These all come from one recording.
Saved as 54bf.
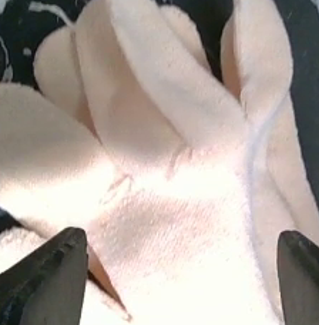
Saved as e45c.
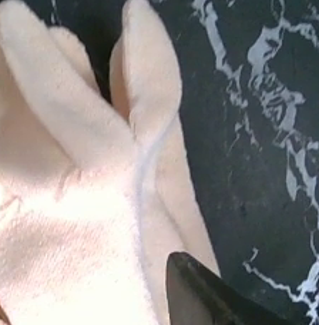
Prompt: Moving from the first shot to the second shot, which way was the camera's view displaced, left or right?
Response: right

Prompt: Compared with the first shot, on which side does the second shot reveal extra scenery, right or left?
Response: right

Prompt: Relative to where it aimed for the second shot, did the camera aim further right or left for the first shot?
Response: left

